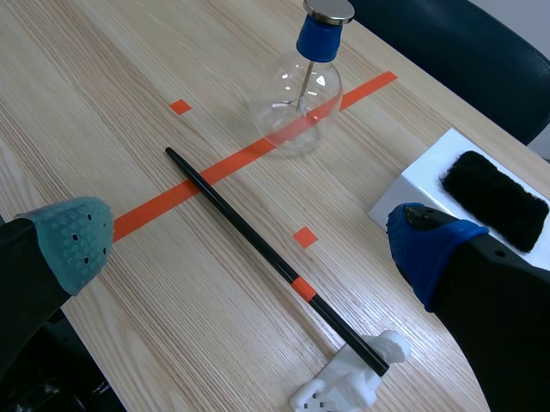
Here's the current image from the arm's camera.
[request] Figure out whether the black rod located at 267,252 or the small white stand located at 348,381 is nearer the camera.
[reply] The small white stand is closer.
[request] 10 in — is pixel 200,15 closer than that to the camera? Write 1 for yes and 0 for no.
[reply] 0
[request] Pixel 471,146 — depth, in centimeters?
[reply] Maybe 35.4 cm.
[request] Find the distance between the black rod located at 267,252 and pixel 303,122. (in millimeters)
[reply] roughly 147 mm
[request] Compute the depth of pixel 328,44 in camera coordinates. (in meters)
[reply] Roughly 0.308 m.
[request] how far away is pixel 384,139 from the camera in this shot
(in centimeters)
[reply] The depth is 44.9 cm.
